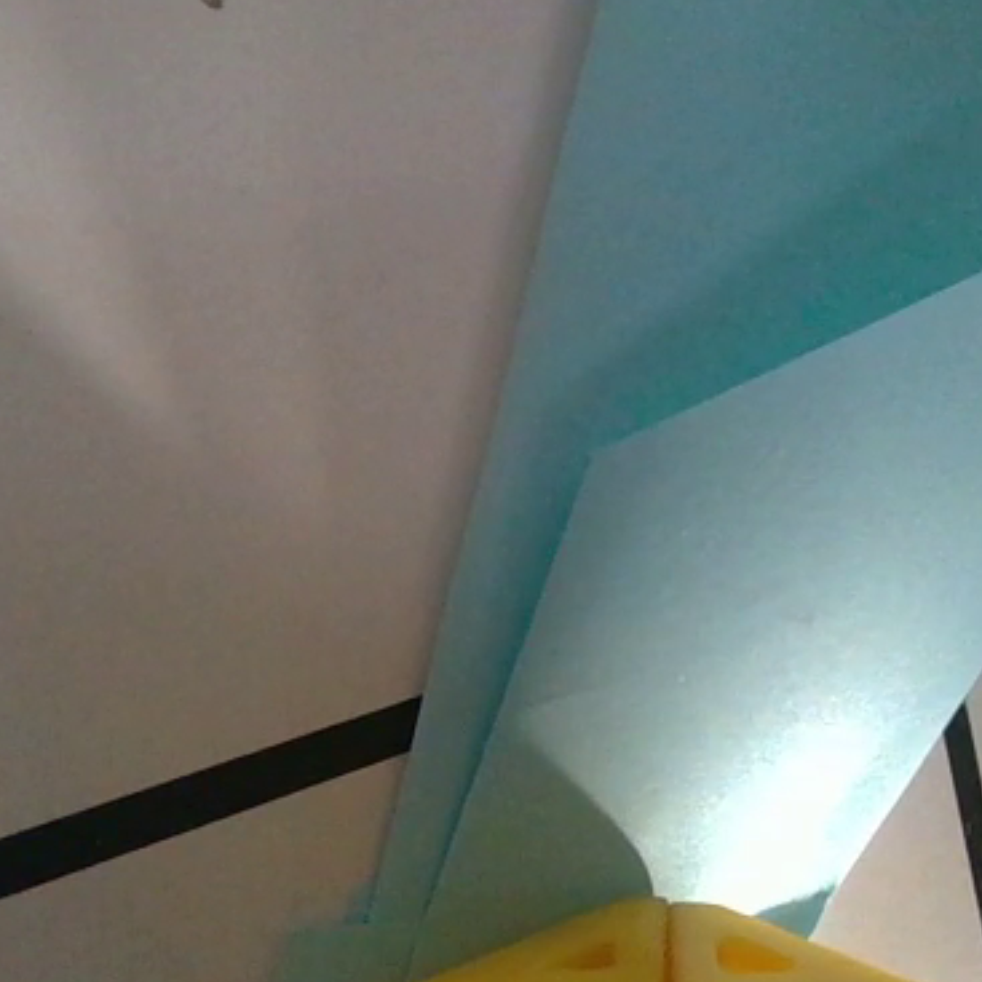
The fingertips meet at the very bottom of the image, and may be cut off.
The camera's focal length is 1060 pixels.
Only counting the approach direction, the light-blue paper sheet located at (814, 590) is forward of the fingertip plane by 2 cm.
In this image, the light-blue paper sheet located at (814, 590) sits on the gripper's right.
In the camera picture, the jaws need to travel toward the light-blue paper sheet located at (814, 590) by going up.
